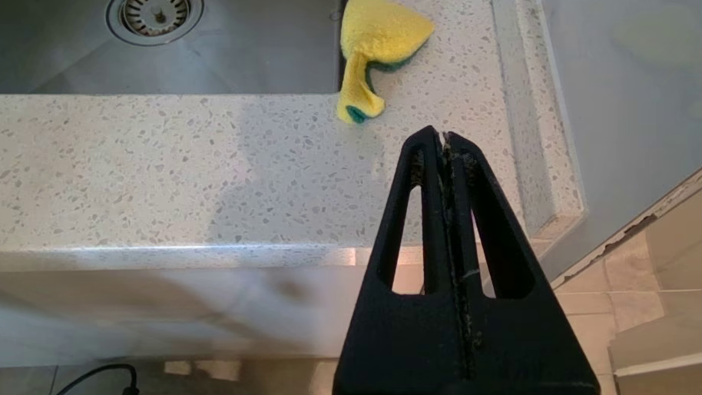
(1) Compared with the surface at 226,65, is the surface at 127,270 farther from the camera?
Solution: No
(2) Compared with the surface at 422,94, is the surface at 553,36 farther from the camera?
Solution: No
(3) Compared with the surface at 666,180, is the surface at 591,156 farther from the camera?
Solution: Yes
